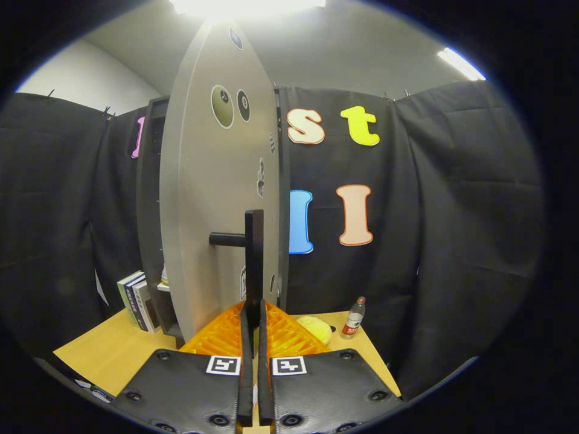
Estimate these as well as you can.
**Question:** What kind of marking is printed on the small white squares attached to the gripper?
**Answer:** Each square bears a black-and-white fiducial-style marker pattern.

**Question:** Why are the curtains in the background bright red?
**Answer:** The curtains in the background are black rather than bright red.

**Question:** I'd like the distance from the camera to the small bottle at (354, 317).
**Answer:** 619 millimetres

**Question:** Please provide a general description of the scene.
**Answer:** A gripper with orange fingers is positioned in front of an open grey cabinet door that has a dark handle and several stickers. Black curtains hang behind it, decorated with large colourful letter shapes. A wooden-toned surface below holds some upright books and a bottle, among other items.

